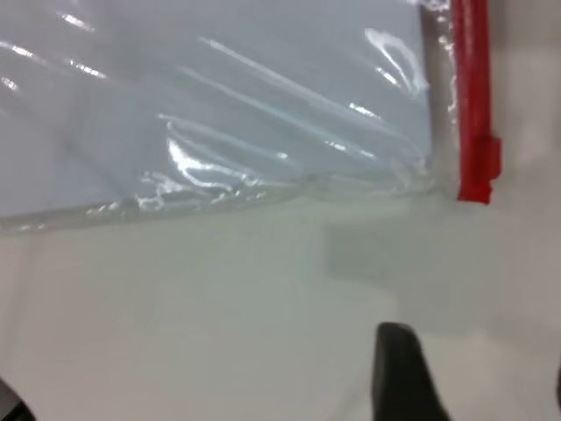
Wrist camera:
Question: What's the depth of the surface at column 463, row 270 in this frame?
[A] 8.9 cm [B] 12.8 cm [C] 27.0 cm [D] 18.6 cm
Answer: D

Question: The surface at column 51, row 337 is how far from the camera?
[A] 38.9 cm [B] 24.1 cm
Answer: B

Question: Give the depth of the surface at column 407, row 122 relative to the camera.
[A] 11.2 cm [B] 17.4 cm
Answer: B

Question: Distance from the surface at column 536, row 121 to the surface at column 482, row 94?
[A] 0.4 cm [B] 0.9 cm [C] 0.2 cm [D] 1.9 cm
Answer: D

Question: From where the camera sits, does the surface at column 25, row 53 lie nearer than the surface at column 482, row 94?
[A] No [B] Yes
Answer: A

